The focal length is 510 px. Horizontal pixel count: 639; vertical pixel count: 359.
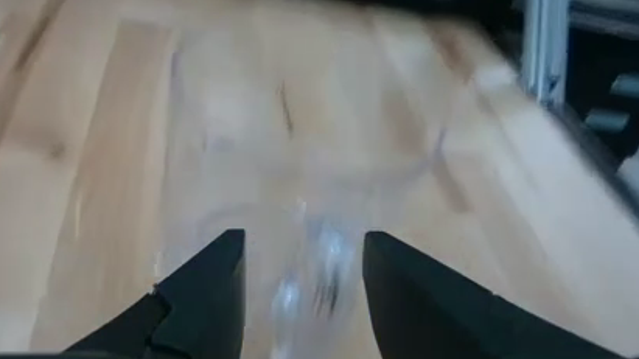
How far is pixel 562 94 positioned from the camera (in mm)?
356

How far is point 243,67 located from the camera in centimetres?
28.1

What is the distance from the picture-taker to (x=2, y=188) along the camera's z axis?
174mm

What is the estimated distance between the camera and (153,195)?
0.194 meters

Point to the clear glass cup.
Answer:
[302,215]

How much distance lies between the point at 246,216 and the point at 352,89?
126mm

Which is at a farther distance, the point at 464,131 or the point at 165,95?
the point at 464,131

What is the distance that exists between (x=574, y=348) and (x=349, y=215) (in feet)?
0.515

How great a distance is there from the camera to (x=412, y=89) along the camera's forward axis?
1.043ft

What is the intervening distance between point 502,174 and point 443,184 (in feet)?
0.134

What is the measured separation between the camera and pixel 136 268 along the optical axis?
0.553 ft

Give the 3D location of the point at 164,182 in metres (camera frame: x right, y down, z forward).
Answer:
(-0.064, 0.001, 0.201)

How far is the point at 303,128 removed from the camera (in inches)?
10.06

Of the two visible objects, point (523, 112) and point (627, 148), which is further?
point (627, 148)

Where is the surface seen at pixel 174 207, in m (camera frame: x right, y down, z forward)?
(-0.057, 0.011, 0.193)

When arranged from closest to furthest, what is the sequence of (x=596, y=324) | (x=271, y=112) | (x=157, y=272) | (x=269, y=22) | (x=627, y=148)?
(x=157, y=272)
(x=596, y=324)
(x=271, y=112)
(x=269, y=22)
(x=627, y=148)

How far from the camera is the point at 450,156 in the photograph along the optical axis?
0.902 feet

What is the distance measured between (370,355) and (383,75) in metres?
0.193
